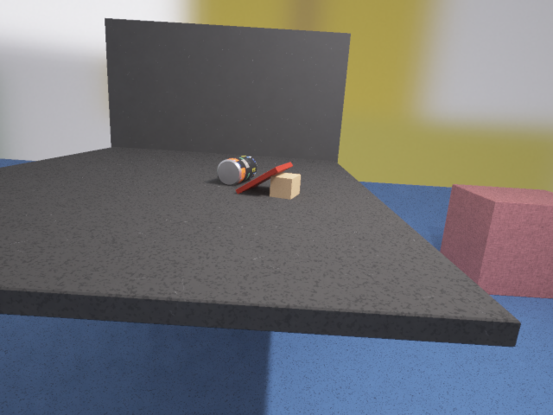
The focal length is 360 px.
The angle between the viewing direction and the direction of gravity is 76°.
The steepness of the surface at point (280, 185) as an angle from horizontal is 90°.
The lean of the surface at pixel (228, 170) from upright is 0°.
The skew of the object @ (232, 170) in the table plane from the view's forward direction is 16°.
